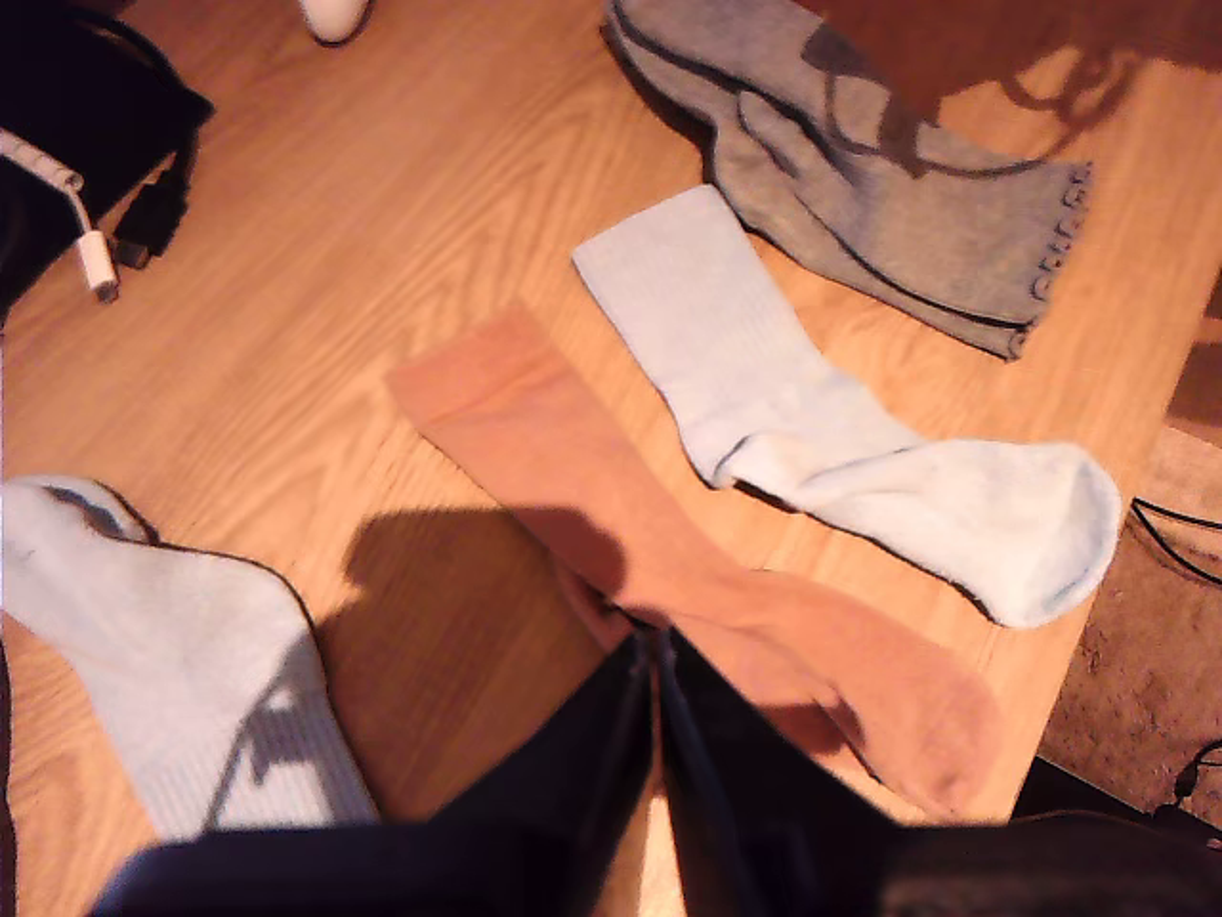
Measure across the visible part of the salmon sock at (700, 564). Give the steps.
Physical size ≈ 24.9 cm
Edge pixels: (430, 349), (982, 788)
Apparent size = √((982 − 430)² + (788 − 349)²) = 705 px
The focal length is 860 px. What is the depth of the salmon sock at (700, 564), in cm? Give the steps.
Distance from the camera = focal length × physical size / apparent size = 860 × 24.9 / 705 = 30.4 cm
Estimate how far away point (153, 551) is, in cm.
29.4
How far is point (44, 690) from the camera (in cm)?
30.8
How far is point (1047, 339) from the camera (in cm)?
36.2
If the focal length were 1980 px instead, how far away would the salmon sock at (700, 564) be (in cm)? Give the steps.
Distance from the camera = focal length × physical size / apparent size = 1980 × 24.9 / 705 = 69.9 cm
